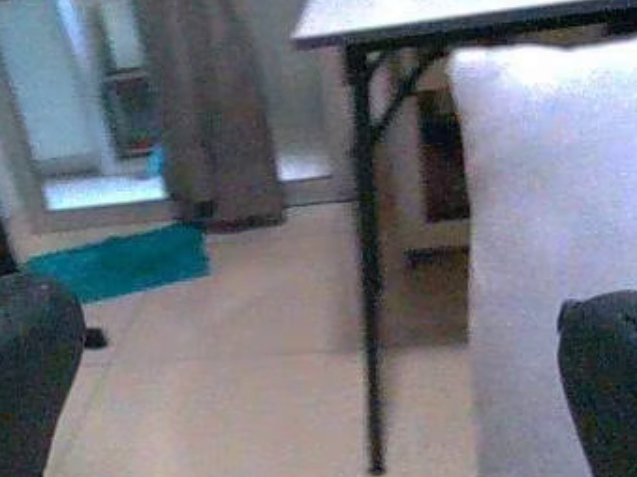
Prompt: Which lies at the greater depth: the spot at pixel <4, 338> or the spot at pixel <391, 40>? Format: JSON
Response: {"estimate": "spot at pixel <391, 40>"}

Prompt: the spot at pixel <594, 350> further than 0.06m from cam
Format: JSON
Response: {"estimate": true}

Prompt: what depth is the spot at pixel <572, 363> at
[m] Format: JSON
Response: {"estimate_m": 0.099}

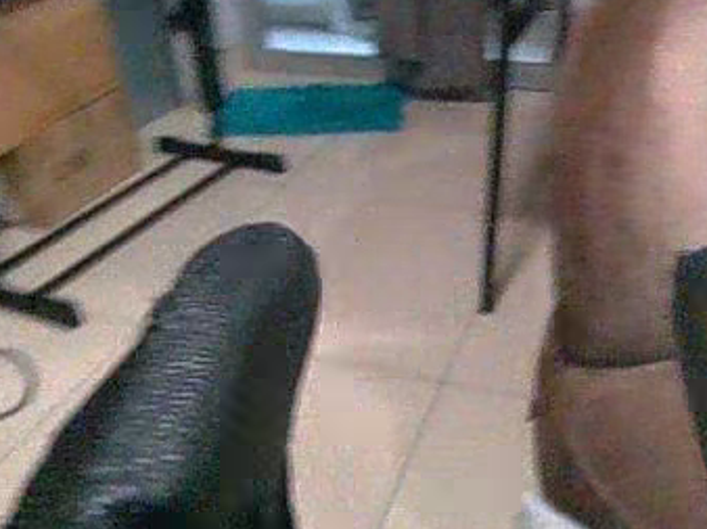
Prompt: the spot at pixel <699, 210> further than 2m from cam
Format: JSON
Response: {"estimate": false}

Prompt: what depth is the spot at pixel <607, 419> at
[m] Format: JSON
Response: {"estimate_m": 0.725}

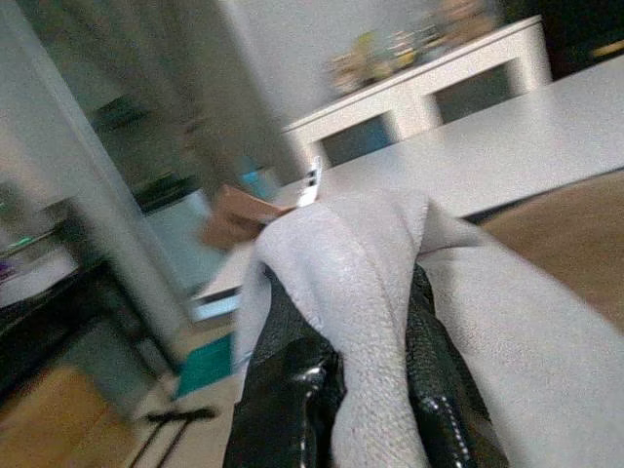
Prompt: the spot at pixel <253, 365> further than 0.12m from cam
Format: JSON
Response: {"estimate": false}

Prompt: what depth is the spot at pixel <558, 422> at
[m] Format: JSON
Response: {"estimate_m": 0.080}

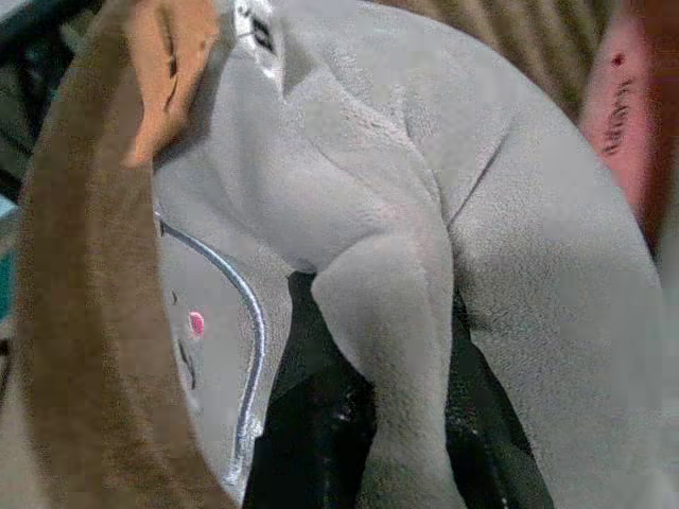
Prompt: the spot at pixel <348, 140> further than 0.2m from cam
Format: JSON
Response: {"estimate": false}

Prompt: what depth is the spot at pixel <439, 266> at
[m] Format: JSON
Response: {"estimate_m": 0.064}

